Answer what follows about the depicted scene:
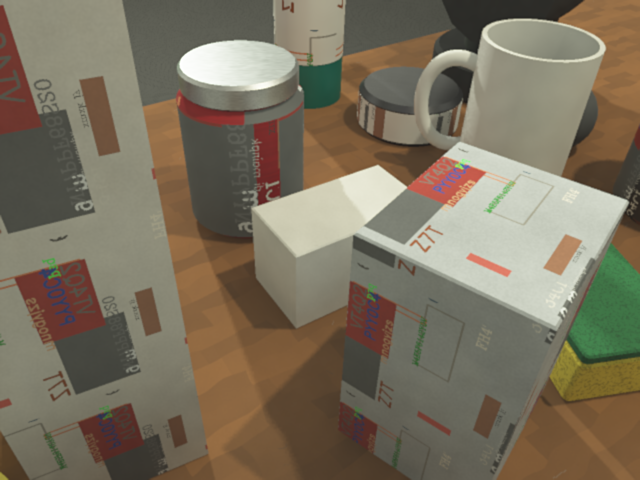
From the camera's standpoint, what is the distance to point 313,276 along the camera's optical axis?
0.941 ft

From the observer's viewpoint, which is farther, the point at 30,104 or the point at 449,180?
the point at 449,180

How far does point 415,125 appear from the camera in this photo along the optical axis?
0.44 meters

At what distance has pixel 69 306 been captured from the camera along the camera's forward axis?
0.550 feet

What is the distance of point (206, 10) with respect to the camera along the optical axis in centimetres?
290.7

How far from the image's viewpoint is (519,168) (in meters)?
0.22

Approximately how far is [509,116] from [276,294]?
7.15 inches

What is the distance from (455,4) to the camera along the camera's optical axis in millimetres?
489

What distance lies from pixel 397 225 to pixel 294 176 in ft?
0.55

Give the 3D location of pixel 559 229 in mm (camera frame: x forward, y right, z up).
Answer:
(188, 79, 3)

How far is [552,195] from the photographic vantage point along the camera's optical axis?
203mm

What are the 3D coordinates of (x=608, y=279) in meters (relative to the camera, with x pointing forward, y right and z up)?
(0.289, 0.147, -0.020)

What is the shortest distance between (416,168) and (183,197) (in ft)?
0.57

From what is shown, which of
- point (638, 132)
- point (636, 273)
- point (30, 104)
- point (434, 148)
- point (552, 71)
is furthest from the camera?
point (434, 148)

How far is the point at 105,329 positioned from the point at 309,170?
0.27m

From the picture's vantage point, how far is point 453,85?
465 mm

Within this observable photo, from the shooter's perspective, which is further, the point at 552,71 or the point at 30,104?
the point at 552,71
